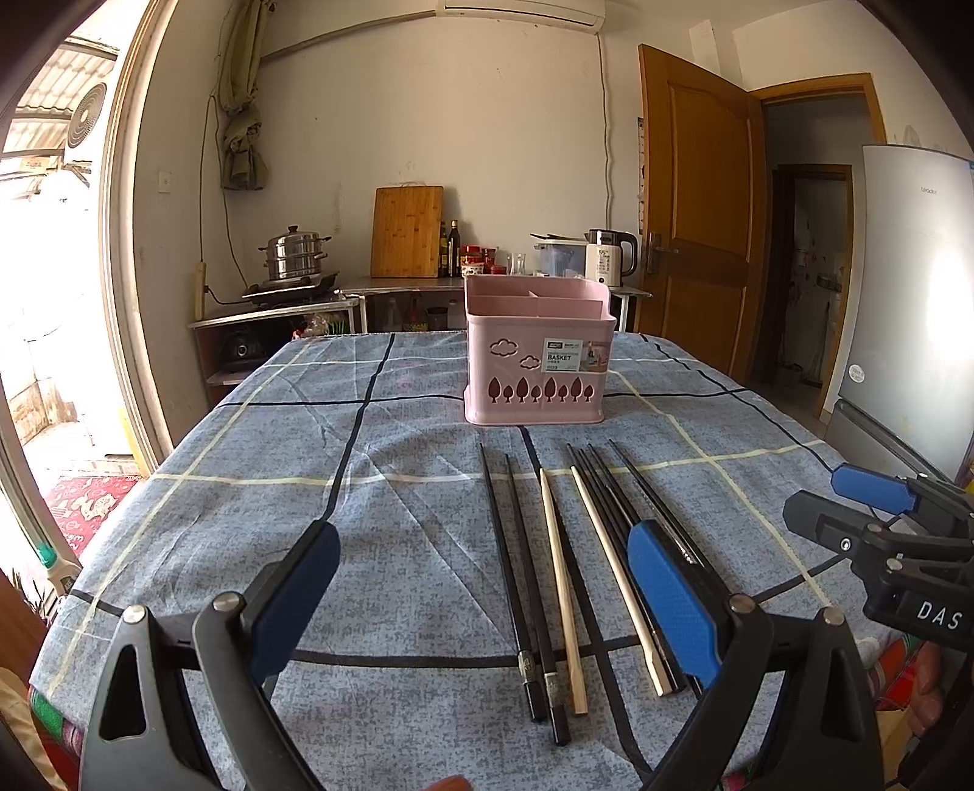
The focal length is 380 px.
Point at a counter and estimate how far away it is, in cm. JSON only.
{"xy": [396, 286], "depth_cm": 123.1}
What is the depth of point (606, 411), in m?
0.406
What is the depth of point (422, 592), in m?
0.189
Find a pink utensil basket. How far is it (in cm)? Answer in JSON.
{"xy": [536, 359], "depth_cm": 35.1}
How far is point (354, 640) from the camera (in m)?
0.157
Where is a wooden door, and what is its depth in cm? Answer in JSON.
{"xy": [694, 201], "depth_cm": 124.9}
